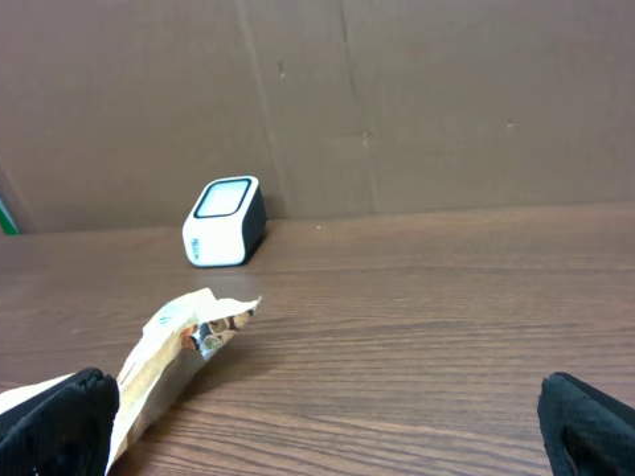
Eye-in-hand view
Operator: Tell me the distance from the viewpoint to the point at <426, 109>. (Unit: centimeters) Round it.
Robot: 56
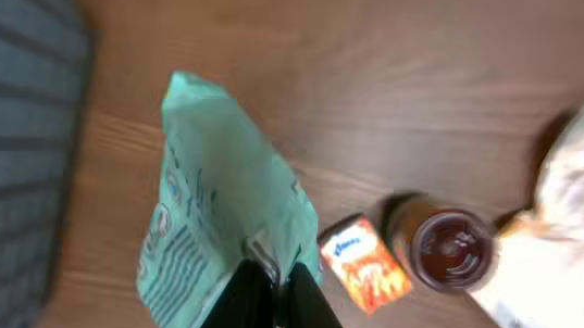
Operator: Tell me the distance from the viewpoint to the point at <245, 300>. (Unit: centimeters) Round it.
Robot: 7
